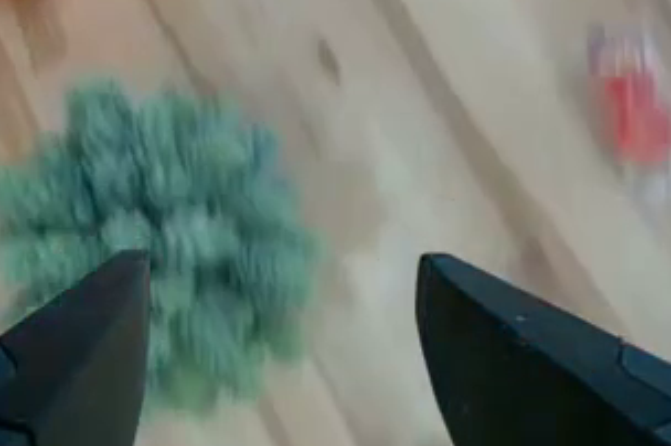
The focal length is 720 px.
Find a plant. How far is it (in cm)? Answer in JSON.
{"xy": [157, 177], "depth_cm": 28.5}
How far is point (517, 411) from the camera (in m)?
0.080
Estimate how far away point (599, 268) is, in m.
0.338
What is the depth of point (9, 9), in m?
0.446
